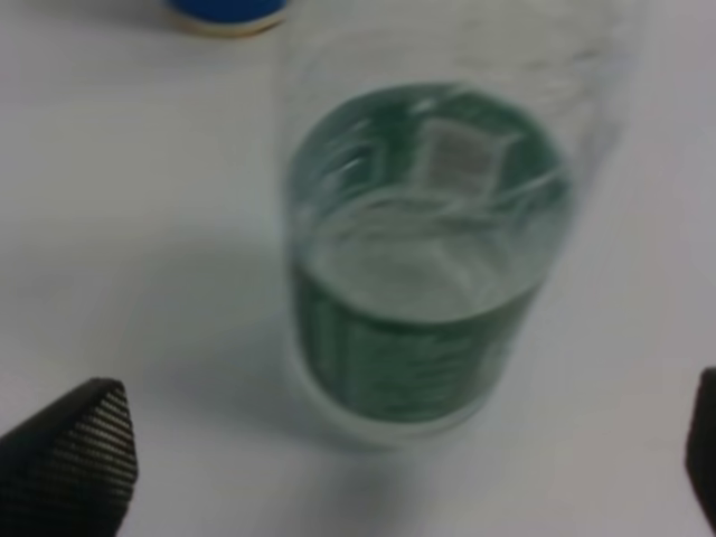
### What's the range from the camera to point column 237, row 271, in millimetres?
The camera is 172 mm from point column 237, row 271.

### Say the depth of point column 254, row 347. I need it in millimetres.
159 mm or so.

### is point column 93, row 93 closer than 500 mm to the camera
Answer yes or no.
yes

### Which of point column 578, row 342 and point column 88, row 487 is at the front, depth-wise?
Point column 88, row 487, I think.

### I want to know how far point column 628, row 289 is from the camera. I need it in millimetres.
Around 177 mm.

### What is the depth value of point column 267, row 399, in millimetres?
Close to 151 mm.

